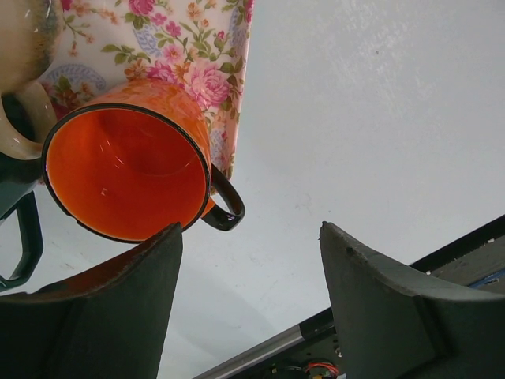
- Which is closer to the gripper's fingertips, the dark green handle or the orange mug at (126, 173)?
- the orange mug
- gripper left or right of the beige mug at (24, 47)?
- right
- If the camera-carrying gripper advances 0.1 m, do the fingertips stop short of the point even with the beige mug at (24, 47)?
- no
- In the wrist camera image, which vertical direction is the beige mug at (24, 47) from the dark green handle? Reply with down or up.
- up
